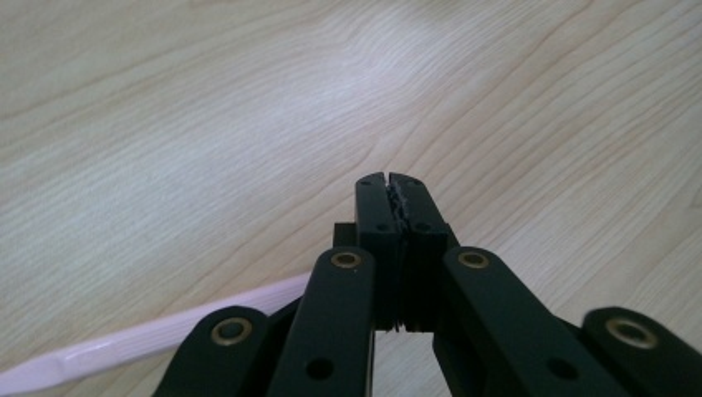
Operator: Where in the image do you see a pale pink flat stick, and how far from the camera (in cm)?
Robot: (141, 339), 14 centimeters
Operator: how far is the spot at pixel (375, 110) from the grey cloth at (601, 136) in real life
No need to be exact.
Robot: I can't find the grey cloth in this picture.
